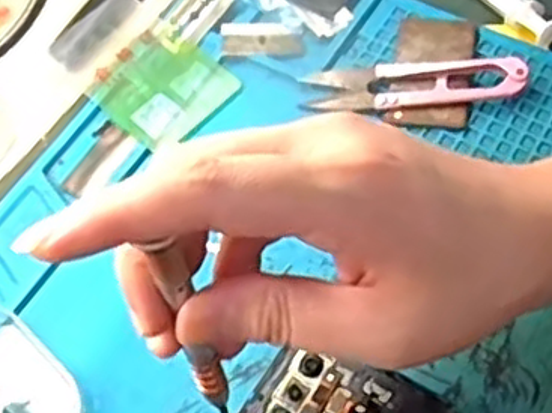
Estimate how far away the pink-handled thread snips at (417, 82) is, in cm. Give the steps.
Endpoints: (311, 98), (530, 84)
Actual size ≈ 10.0 cm
Apparent size = √((530 − 311)² + (98 − 84)²) = 219 px
Focal length ≈ 890 px
Distance from the camera = focal length × actual size ÷ apparent size = 890 × 10.0 ÷ 219 = 40.6 cm
